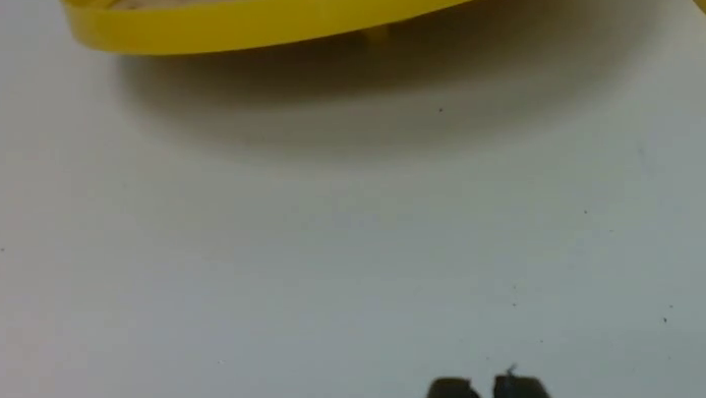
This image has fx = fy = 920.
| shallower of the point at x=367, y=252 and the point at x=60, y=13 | the point at x=367, y=252 |
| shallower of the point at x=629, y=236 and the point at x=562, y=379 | the point at x=562, y=379 |
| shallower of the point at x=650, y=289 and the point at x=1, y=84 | the point at x=650, y=289 |
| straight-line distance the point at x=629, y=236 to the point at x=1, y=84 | 0.310 m |
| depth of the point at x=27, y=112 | 0.440 m |
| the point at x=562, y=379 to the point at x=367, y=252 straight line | 0.089 m |
